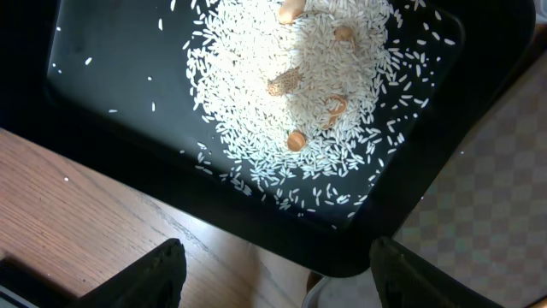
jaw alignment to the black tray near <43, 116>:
Left 16 centimetres; up 1 centimetre.
